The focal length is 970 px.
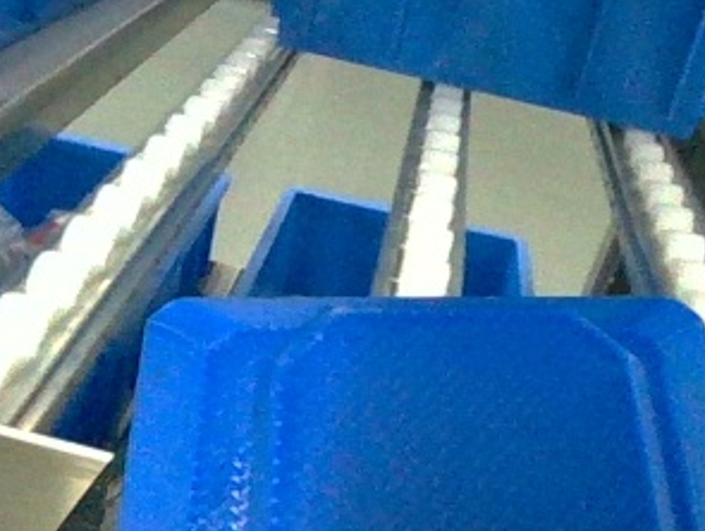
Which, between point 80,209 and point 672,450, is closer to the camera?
point 672,450

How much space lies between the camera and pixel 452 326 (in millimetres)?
74

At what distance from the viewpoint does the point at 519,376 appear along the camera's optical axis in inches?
2.82

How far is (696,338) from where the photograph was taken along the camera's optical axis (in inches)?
2.96

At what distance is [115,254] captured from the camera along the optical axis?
43.6 centimetres

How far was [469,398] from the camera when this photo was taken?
0.232 ft

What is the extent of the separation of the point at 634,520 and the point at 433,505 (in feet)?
0.045

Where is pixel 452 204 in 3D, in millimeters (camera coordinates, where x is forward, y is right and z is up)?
(543, 56, 34)

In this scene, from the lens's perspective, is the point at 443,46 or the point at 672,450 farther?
the point at 443,46

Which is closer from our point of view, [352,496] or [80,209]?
[352,496]

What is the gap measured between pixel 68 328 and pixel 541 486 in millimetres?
338

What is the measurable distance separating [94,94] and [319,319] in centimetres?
56.0

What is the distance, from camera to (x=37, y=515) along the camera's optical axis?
0.907 feet

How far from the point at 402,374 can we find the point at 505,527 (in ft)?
0.043

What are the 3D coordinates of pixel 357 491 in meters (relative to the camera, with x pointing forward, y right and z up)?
(0.067, 0.000, -0.015)

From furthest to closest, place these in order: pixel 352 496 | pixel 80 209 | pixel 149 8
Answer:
pixel 149 8 → pixel 80 209 → pixel 352 496

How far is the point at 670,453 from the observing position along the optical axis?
0.070 m

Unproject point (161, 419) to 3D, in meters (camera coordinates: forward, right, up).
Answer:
(0.071, -0.014, -0.011)

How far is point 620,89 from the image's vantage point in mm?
686

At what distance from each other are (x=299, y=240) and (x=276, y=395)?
1253mm

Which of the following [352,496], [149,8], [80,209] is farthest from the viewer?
[149,8]

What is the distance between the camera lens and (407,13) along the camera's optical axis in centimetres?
68.5

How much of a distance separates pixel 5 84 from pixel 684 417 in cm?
49.0
